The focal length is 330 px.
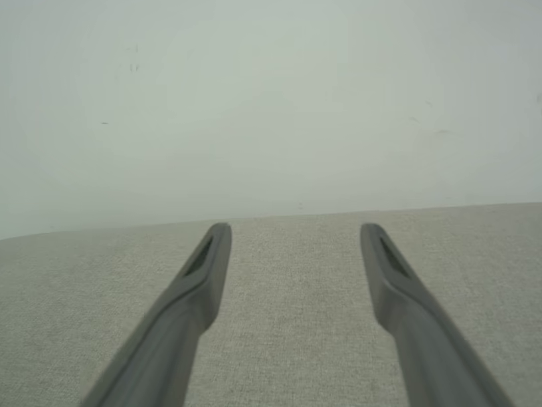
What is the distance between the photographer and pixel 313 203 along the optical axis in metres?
0.674

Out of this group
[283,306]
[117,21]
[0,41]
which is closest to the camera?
[283,306]

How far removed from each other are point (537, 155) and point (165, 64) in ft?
2.289

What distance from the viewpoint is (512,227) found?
372 mm

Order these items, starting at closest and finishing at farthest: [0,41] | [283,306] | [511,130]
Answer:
[283,306] < [511,130] < [0,41]

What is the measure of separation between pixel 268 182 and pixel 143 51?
0.337m

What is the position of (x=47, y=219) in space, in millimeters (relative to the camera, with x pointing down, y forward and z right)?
(42, 857, -573)

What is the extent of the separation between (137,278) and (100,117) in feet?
1.459

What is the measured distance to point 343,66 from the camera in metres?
0.556

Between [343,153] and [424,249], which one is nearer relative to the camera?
[424,249]

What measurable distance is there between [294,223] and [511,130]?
16.46 inches

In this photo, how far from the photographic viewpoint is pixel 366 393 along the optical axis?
0.220m

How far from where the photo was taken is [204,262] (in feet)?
0.304

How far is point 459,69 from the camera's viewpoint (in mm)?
516

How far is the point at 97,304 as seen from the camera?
367 millimetres

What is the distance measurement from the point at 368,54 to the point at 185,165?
0.417 m

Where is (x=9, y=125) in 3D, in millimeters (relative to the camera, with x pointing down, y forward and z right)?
(-177, 757, -591)

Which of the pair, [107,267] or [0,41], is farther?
[0,41]

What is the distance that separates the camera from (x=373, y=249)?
0.090 metres

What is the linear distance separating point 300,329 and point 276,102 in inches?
17.37

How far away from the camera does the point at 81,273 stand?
17.33 inches

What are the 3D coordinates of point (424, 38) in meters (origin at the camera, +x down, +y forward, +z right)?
(-0.267, 0.512, 0.249)

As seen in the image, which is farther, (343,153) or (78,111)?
(78,111)
